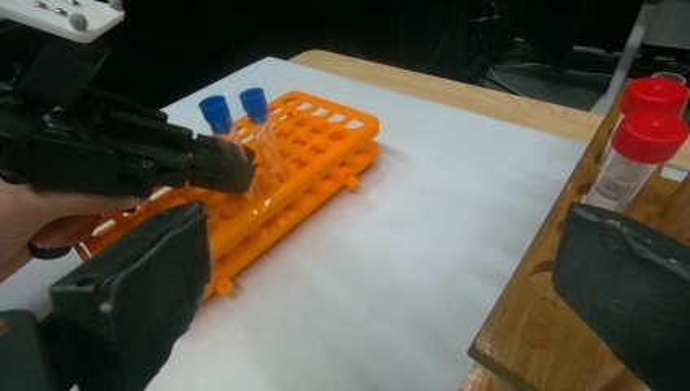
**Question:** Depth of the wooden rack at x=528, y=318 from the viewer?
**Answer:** approx. 13.2 cm

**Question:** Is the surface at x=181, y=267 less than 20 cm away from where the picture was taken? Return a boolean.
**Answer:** true

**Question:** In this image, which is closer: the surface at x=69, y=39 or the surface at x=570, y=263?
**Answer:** the surface at x=570, y=263

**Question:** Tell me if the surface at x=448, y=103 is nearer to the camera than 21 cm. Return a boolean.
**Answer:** false

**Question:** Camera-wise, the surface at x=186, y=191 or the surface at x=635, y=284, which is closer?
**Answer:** the surface at x=635, y=284

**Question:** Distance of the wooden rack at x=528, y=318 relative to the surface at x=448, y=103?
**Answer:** approx. 36.9 cm

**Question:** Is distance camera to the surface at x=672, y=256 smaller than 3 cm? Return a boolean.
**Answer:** false

